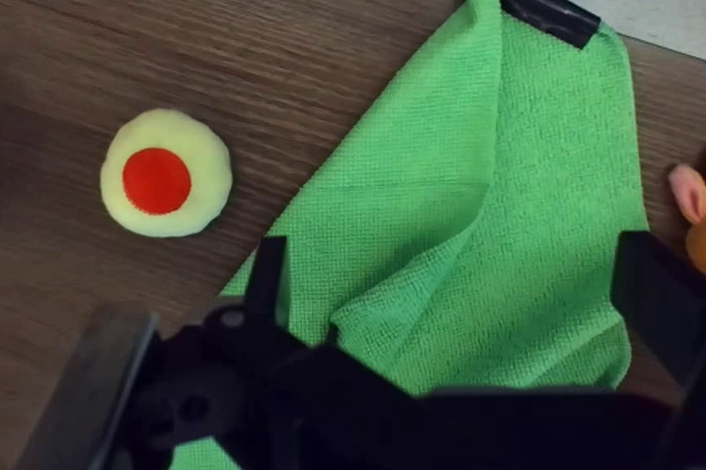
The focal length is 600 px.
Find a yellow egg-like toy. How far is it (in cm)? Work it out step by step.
Location: (165, 182)
Edges: (109, 148), (223, 205)
Apparent size = sqrt((223 - 109)^2 + (205 - 148)^2) = 127 px
Actual size: about 5.3 cm
Depth = focal length * actual size / apparent size = 600 * 5.3 / 127 = 25.0 cm
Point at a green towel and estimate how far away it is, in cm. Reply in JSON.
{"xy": [453, 223], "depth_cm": 26.9}
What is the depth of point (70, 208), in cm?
28.3
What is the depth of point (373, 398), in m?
0.09
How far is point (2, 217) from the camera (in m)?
0.28
